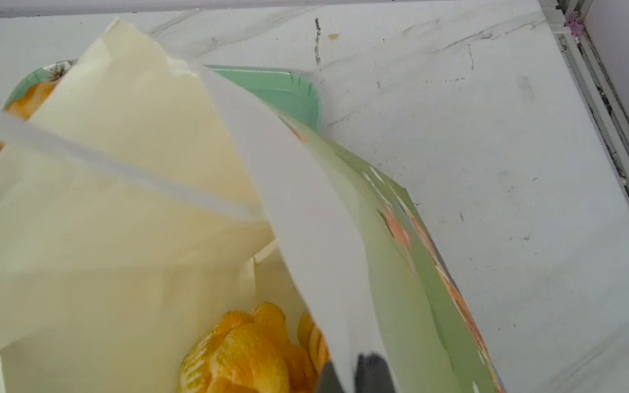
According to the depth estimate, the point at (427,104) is 48.3 cm from the camera.
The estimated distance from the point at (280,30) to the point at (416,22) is 16.1 cm.
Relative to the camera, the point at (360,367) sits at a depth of 9.1 cm.
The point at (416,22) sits 53.6 cm from the camera.
